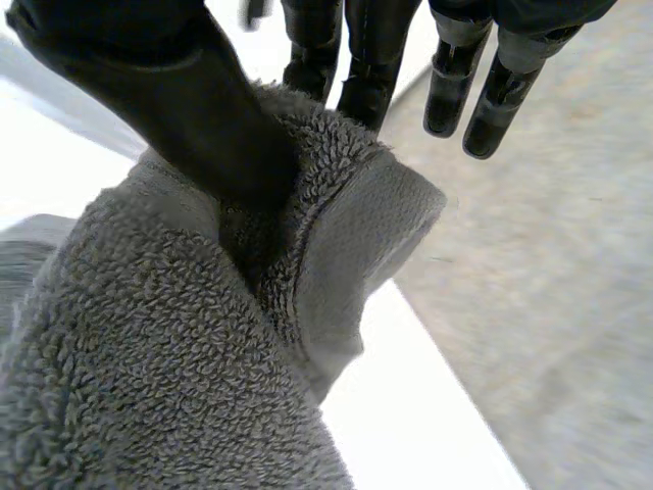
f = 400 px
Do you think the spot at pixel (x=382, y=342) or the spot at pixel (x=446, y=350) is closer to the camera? The spot at pixel (x=382, y=342) is closer to the camera.
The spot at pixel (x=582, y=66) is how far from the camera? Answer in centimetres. About 64.2cm.
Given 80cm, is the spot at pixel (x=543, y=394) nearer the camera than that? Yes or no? yes
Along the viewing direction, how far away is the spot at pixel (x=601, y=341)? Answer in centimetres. Depth: 51.4cm.
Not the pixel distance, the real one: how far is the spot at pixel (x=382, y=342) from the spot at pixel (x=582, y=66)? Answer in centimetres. Estimated: 55.6cm.
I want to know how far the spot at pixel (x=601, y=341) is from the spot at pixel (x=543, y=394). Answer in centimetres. About 10.2cm, straight-line.
